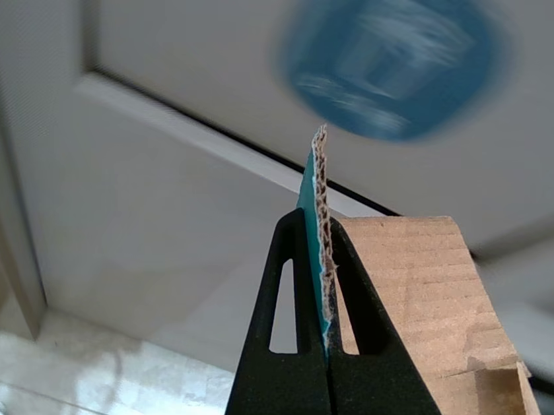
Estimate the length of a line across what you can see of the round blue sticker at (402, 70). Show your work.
Actual size ≈ 9.8 cm
Edges: (284, 70), (492, 70)
Size in pixels = 492 - 284 = 208 px
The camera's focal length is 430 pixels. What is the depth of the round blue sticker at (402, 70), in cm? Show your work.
Depth = focal length × actual size / size in pixels = 430 × 9.8 / 208 = 20.3 cm
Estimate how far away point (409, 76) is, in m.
0.204
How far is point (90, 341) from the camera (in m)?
0.714
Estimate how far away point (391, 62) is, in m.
0.199
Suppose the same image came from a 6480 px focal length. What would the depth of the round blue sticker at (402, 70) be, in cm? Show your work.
Depth = focal length × actual size / size in pixels = 6480 × 9.8 / 208 = 305.3 cm
